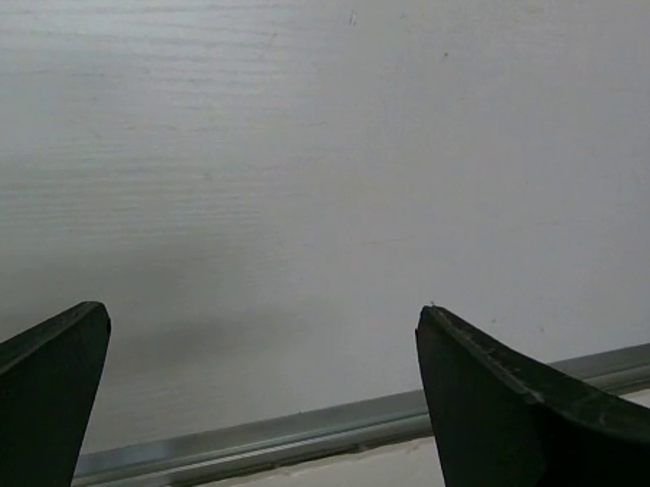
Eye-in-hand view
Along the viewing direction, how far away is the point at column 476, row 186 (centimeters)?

31.0 centimeters

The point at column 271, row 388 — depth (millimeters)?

293 millimeters

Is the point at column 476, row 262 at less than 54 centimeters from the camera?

Yes

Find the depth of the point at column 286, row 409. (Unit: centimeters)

30.0 centimeters

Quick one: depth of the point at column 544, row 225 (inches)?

13.2 inches

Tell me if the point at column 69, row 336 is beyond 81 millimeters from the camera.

Yes

